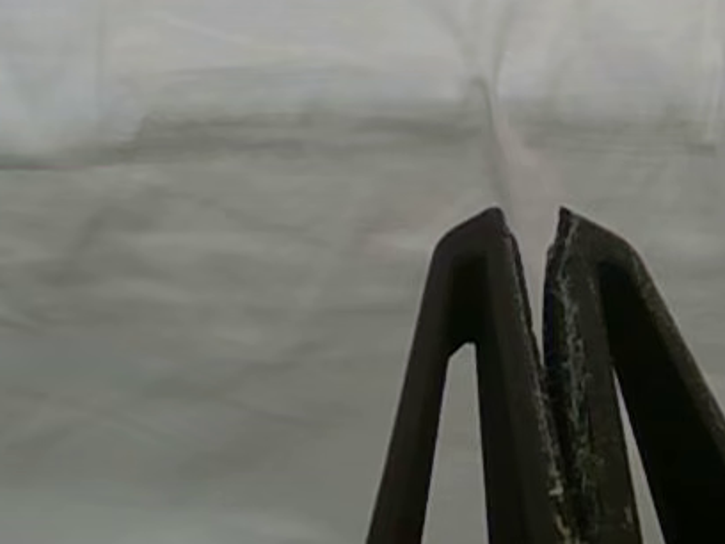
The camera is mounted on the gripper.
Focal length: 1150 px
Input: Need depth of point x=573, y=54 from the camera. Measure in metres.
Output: 0.358 m
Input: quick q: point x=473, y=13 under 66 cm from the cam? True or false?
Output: True
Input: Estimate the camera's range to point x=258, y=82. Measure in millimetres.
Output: 366 mm
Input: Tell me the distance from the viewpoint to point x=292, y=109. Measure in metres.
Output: 0.366 m
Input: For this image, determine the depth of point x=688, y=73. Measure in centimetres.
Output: 35.5 cm
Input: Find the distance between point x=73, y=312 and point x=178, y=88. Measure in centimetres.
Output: 9.2 cm
